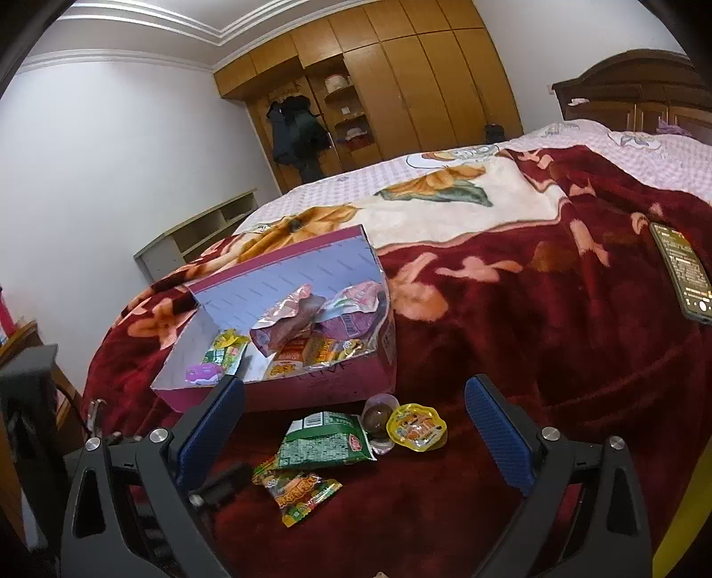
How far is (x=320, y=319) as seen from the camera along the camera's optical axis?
0.868 feet

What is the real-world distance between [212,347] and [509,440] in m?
0.389

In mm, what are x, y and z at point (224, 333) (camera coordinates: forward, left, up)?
(351, 185, -48)

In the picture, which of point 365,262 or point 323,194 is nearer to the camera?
point 365,262

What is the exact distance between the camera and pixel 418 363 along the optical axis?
0.228 metres

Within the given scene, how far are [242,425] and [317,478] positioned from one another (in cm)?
11.5

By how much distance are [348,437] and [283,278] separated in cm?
22.7

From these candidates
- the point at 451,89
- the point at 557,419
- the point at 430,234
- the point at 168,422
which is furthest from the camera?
the point at 451,89

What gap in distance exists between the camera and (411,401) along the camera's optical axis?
200 mm

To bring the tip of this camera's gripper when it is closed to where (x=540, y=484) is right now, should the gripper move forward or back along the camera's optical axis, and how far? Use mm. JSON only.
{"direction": "back", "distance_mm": 85}

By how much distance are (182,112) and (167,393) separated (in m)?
2.782

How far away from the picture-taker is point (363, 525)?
0.127 metres

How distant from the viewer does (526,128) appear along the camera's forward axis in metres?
2.037

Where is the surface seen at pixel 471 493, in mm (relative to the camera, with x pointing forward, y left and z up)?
(116, -65, -110)

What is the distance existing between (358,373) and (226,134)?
10.578 ft

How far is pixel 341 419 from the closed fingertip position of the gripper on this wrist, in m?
0.080

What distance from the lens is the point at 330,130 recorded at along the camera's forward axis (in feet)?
9.479

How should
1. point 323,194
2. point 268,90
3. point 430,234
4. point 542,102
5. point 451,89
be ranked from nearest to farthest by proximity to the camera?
point 430,234
point 323,194
point 542,102
point 451,89
point 268,90

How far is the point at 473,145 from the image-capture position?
234.3 centimetres

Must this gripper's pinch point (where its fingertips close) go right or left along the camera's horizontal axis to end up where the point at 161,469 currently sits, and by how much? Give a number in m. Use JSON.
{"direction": "left", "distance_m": 0.053}

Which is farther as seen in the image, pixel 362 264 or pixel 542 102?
pixel 542 102

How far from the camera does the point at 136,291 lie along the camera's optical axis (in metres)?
1.289

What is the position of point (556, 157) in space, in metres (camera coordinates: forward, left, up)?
(0.511, -0.533, 0.378)

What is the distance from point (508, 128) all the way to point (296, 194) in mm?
2543

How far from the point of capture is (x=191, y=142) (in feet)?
6.151

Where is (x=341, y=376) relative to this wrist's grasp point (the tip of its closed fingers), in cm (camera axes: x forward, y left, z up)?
(6.9, 1.2, -2.1)

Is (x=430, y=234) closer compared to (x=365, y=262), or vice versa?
(x=365, y=262)
